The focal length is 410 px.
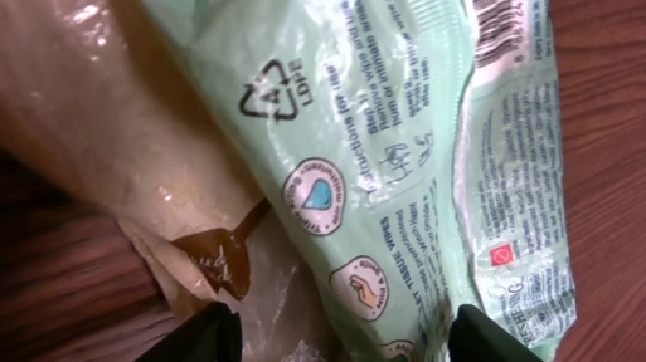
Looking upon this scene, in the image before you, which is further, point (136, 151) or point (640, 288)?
point (640, 288)

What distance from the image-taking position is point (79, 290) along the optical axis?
9.7 cm

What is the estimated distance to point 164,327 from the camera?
0.354ft

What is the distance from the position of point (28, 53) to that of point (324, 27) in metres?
0.060

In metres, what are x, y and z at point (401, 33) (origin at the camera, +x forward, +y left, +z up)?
(0.068, -0.013, 0.025)

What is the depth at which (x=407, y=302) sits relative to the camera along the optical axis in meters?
0.078

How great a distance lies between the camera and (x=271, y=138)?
0.062 m

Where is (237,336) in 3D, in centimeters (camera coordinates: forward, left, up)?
(9.8, 2.0, -3.7)

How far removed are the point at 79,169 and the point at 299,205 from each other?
0.055 metres

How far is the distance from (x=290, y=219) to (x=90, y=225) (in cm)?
5.6

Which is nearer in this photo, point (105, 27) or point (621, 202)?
point (105, 27)

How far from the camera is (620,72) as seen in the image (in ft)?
0.674

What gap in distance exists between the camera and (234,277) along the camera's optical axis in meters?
0.102

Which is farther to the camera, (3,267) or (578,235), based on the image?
(578,235)

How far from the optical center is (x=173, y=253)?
0.098 metres

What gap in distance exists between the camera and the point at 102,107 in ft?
0.286

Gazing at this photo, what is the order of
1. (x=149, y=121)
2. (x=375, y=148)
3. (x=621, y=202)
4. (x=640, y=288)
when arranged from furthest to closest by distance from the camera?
(x=640, y=288) → (x=621, y=202) → (x=149, y=121) → (x=375, y=148)

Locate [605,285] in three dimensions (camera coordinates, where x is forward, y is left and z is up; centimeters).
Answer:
(23.4, -16.7, -6.2)

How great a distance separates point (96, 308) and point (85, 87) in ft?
0.171

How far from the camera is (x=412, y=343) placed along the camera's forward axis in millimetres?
80

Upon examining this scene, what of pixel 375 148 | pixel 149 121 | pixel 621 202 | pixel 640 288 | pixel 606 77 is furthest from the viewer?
pixel 640 288

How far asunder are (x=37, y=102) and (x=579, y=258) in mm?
242
